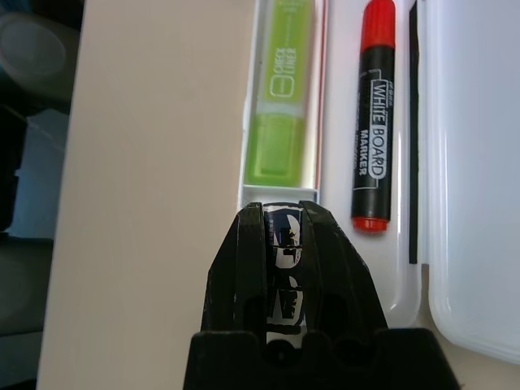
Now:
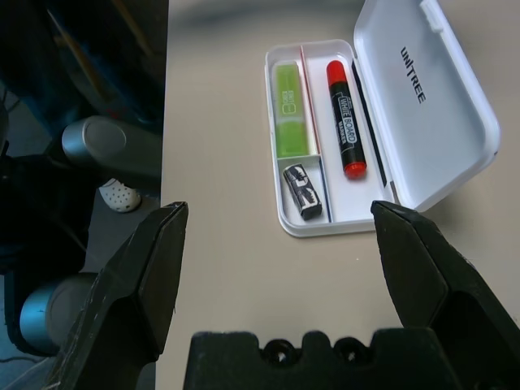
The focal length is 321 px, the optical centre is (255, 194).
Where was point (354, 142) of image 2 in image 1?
[380, 178]
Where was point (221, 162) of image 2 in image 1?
[157, 164]
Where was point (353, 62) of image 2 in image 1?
[414, 6]
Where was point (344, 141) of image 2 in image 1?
[364, 171]
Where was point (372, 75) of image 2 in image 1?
[443, 43]
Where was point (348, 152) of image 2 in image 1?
[366, 193]
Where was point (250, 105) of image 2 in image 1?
[221, 60]
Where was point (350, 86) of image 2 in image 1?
[398, 57]
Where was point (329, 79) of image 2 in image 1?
[365, 34]
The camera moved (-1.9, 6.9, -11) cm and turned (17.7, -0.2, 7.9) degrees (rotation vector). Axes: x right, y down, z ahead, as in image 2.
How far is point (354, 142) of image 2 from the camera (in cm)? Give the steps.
In image 1: (380, 178)
Lens distortion: small
Corrected for the turn = (380, 178) rotated by (-17.7, 0.2, -7.9) degrees = (388, 261)
Shift in y = 261 - 142 = 119 px
Pixels from centre = 261 - 194 = 67 px
Depth = (focal length * move down - pixels from centre * move ahead) / shift = (321 * 6.9 - 67 * (-11)) / 119 = (2214.9 - (-737)) / 119 = 2951.9 / 119 = 24.8 cm
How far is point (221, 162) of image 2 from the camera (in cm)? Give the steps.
In image 1: (157, 164)
Lens distortion: small
Corrected for the turn = (157, 164) rotated by (-17.7, 0.2, -7.9) degrees = (159, 278)
Shift in y = 278 - 162 = 116 px
Pixels from centre = 278 - 194 = 84 px
Depth = (focal length * move down - pixels from centre * move ahead) / shift = (321 * 6.9 - 84 * (-11)) / 116 = (2214.9 - (-924)) / 116 = 3138.9 / 116 = 27.1 cm
